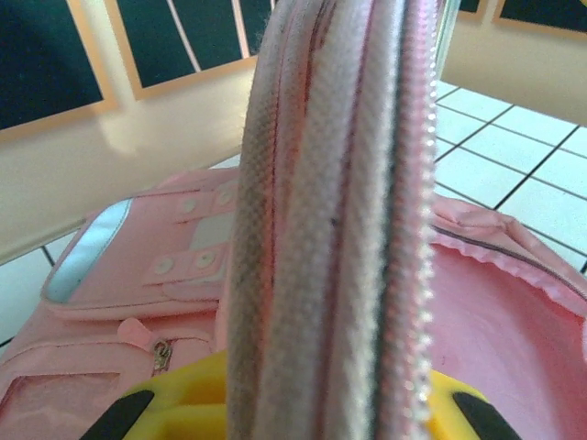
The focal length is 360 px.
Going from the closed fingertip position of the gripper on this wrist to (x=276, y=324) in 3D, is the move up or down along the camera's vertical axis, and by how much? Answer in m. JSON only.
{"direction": "up", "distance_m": 0.019}

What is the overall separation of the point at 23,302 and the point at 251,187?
36.2cm

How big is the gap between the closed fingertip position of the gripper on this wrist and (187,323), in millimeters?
164

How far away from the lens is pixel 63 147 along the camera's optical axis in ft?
1.23

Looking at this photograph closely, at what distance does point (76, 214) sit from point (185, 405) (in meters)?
0.42

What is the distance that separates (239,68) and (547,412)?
0.46m

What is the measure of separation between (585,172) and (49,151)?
63.7 cm

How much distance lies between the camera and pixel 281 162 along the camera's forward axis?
66 millimetres

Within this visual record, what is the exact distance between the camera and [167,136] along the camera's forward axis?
0.45 metres

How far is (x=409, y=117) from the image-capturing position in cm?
5.9

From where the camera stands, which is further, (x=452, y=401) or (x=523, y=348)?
(x=523, y=348)

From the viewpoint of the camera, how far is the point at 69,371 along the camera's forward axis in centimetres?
22.2

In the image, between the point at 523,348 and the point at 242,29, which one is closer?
the point at 523,348

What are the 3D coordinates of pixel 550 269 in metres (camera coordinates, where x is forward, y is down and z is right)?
(0.248, 0.032, 0.179)

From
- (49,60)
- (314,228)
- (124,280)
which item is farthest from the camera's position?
(49,60)

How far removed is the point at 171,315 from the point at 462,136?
48.8 cm

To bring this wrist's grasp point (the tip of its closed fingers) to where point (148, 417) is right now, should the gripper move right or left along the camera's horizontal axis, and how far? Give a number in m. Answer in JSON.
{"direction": "left", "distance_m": 0.024}

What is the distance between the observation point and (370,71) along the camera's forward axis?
0.200 feet

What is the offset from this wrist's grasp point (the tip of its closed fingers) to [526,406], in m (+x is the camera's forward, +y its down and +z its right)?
(0.122, 0.076, 0.139)

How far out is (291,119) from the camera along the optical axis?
68 mm

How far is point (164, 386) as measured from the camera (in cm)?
6.6

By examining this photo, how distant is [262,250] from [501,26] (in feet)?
2.52

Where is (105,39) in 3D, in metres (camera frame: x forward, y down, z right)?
(0.356, -0.180, -0.184)

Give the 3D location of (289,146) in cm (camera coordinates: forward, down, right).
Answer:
(6.6, -1.4, 0.0)

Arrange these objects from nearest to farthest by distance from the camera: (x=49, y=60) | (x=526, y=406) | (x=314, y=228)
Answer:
(x=314, y=228) < (x=526, y=406) < (x=49, y=60)

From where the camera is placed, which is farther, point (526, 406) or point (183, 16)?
point (183, 16)

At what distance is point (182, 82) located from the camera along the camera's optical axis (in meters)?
0.43
